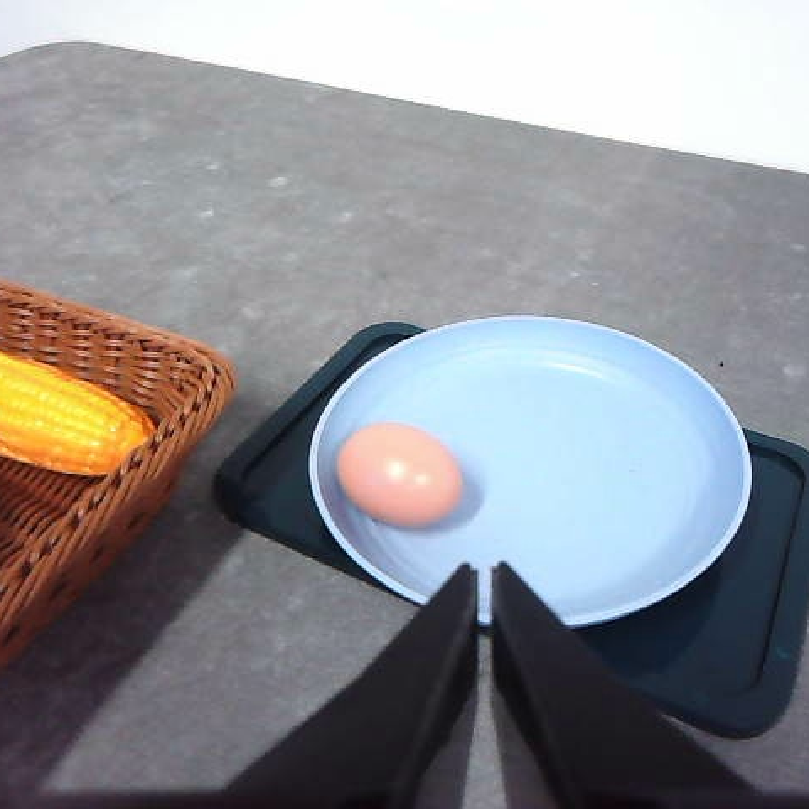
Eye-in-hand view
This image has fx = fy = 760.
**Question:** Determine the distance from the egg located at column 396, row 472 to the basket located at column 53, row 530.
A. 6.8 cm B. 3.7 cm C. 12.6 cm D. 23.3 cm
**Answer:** C

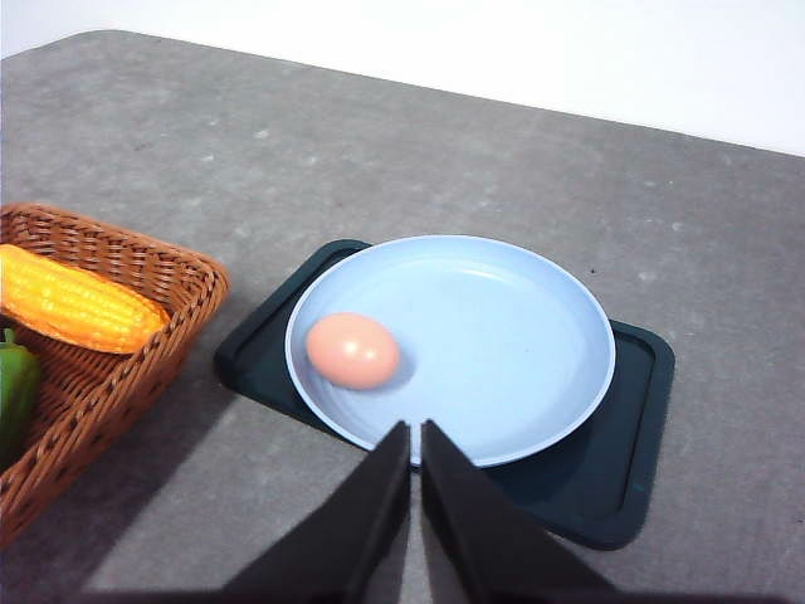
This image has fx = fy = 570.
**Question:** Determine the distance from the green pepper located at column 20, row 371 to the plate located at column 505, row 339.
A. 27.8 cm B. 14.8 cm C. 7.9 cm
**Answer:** A

